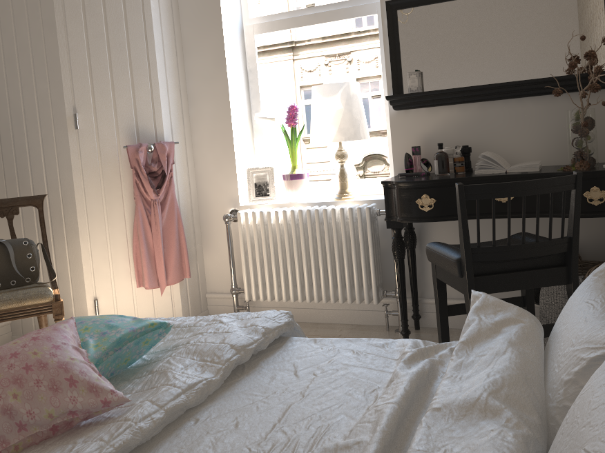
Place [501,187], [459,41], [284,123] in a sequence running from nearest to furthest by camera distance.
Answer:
1. [501,187]
2. [459,41]
3. [284,123]

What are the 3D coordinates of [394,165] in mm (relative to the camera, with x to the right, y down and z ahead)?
(487, -329, 3248)

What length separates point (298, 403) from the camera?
1.38 metres

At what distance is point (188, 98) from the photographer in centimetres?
366

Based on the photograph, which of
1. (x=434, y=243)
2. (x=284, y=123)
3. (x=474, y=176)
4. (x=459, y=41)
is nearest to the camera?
(x=434, y=243)

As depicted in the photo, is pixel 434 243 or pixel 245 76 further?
pixel 245 76

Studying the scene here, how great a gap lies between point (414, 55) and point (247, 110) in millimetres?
1144

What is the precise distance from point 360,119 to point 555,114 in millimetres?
975

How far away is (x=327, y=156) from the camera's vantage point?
365 cm

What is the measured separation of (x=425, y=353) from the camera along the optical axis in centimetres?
154

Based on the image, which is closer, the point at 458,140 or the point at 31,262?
the point at 31,262

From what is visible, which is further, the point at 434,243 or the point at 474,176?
the point at 474,176

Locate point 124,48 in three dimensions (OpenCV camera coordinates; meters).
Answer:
(-0.99, -0.99, 3.29)

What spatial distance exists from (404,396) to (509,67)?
2.18 m

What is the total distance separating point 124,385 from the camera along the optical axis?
1510mm

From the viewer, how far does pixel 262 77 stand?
3.72m

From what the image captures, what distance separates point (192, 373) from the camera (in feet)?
4.82

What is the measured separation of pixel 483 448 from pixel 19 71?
10.5 ft

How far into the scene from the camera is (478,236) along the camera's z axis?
7.09 feet

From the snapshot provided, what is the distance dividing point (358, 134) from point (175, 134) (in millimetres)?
1079

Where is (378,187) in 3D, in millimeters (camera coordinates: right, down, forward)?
(439, -231, 3552)

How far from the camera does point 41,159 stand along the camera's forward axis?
3331 mm

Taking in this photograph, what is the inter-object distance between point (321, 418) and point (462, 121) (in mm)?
2151
